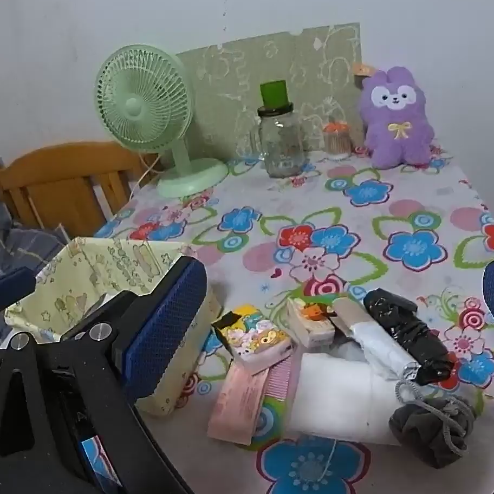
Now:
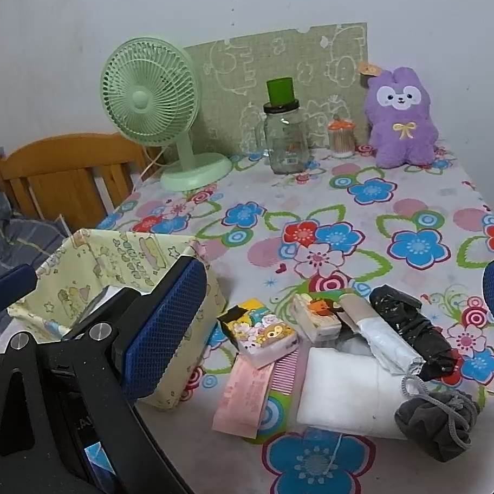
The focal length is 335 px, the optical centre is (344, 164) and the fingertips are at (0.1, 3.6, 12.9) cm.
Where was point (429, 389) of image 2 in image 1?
[424, 394]
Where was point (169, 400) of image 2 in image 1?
[164, 407]
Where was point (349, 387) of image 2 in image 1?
[342, 393]
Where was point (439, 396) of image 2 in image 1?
[433, 402]
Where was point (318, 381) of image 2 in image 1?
[310, 387]
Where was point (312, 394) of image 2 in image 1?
[305, 401]
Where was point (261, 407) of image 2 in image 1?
[256, 413]
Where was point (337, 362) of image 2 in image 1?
[330, 368]
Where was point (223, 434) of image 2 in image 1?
[218, 440]
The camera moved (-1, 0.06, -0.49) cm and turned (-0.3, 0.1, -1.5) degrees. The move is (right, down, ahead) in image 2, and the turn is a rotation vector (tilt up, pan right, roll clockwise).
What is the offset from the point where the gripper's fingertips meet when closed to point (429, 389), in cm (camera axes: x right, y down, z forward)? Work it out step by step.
Match in image 1: (424, 394)
Lens distortion: too large to triangulate
Depth ≈ 23.0 cm
Right of the camera ≈ 7.2 cm
Down from the camera ≈ 19.0 cm
From the fingertips = (right, down, depth) − fingertips = (7.2, 19.0, 23.0) − (0.1, 3.6, 12.9) = (7.1, 15.4, 10.1) cm
Would closing now pinch that exact spot? no
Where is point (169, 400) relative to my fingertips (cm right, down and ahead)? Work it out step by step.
Match in image 1: (164, 407)
Lens distortion: too large to triangulate
Depth ≈ 20.3 cm
Right of the camera ≈ -14.9 cm
Down from the camera ≈ 20.1 cm
From the fingertips = (right, down, depth) − fingertips = (-14.9, 20.1, 20.3) − (0.1, 3.6, 12.9) = (-15.0, 16.5, 7.4) cm
Would closing now pinch that exact spot? no
